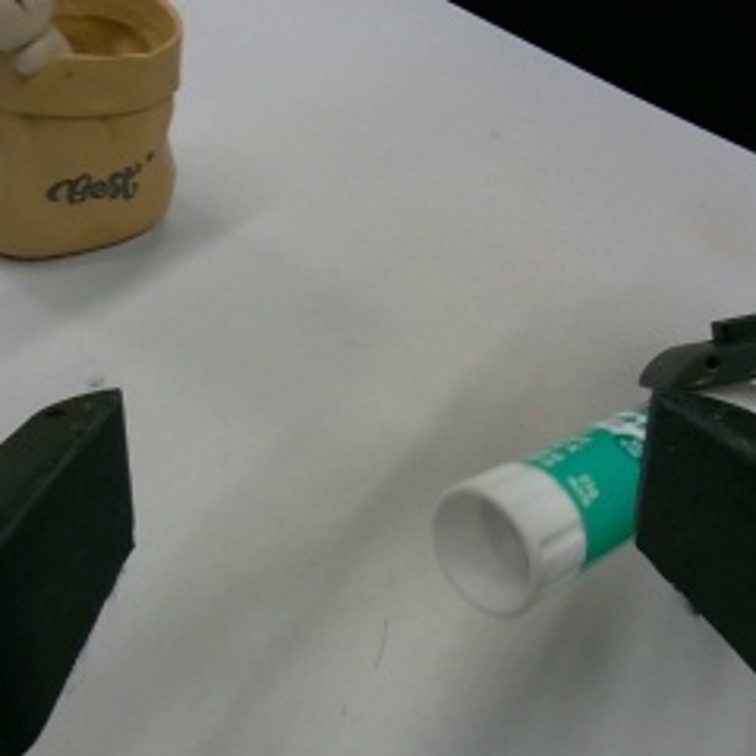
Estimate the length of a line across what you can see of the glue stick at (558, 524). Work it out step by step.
Actual size ≈ 2.2 cm
Edge pixels: (529, 459), (579, 571)
Size in pixels = √((579 − 529)² + (571 − 459)²) = 123 px
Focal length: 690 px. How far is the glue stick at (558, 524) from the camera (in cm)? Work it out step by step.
Depth = focal length × actual size / size in pixels = 690 × 2.2 / 123 = 12.3 cm
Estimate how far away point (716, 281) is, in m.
0.353
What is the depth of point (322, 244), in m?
0.299
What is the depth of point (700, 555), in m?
0.084
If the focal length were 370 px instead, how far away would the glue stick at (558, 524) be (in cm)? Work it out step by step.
Depth = focal length × actual size / size in pixels = 370 × 2.2 / 123 = 6.6 cm
